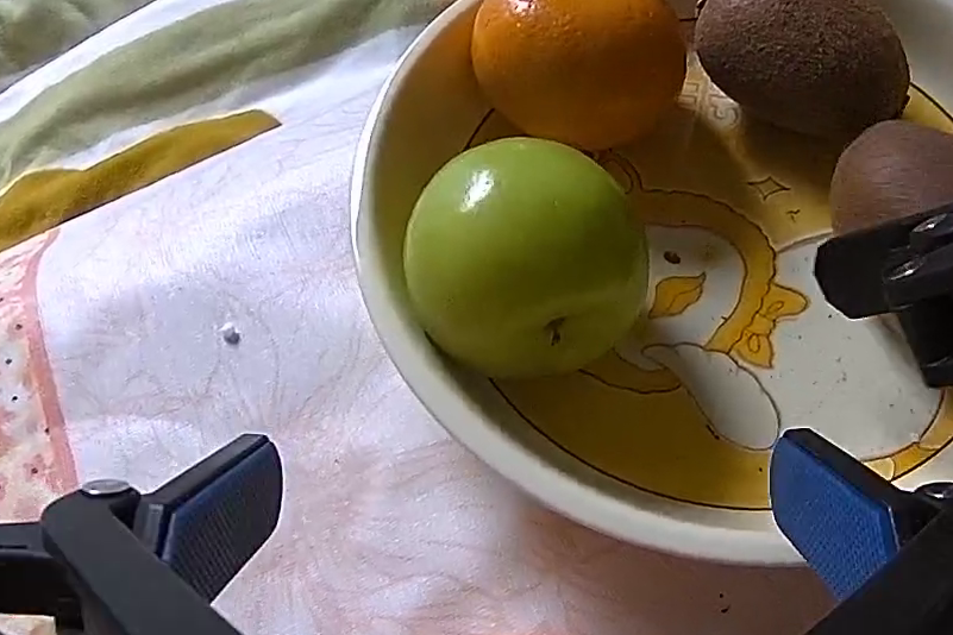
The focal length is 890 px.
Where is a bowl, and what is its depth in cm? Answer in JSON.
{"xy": [647, 441], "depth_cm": 20.5}
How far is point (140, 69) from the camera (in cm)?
55.1
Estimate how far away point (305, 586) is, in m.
0.196
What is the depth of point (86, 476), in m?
0.213
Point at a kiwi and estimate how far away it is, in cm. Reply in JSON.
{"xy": [787, 33], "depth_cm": 22.7}
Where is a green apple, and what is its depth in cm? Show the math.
Position in the image: (522, 259)
Opposite edges: (405, 270), (645, 243)
Size in the image = sqrt((645 - 405)^2 + (270 - 243)^2) = 242 px
Real size ≈ 5.3 cm
Depth = focal length * real size / size in the image = 890 * 5.3 / 242 = 19.5 cm
